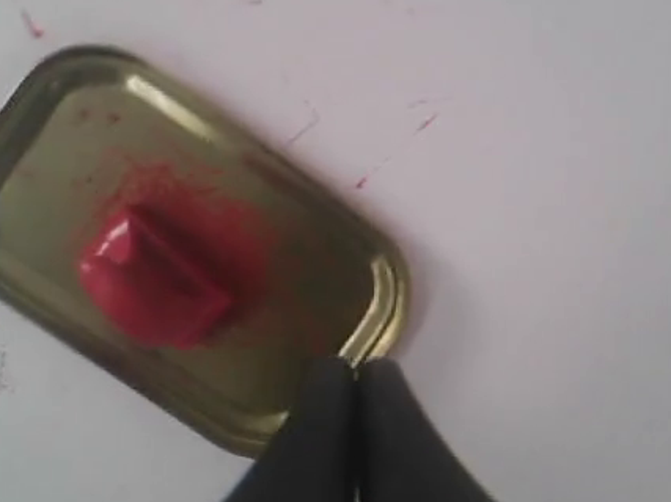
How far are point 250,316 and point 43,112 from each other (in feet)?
0.293

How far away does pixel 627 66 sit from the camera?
9.60 inches

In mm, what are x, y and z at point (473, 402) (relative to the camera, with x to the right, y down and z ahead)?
(45, 49, 251)

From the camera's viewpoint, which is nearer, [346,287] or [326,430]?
[326,430]

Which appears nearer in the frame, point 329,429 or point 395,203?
point 329,429

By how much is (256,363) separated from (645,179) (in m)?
0.137

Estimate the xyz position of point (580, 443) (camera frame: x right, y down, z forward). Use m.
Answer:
(0.080, 0.063, 0.251)

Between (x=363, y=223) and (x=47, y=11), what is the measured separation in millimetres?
117

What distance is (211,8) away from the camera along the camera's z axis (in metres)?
0.242

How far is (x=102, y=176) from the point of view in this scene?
24.3 cm

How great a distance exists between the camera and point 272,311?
247mm

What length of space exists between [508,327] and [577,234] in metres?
0.037

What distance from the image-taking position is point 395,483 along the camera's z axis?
8.7cm

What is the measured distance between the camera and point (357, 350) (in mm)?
247

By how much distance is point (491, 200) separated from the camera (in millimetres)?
246

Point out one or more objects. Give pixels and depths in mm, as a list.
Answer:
- stamp [157, 278]: 232 mm
- lid [41, 171]: 243 mm

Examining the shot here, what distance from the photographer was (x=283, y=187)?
0.244m
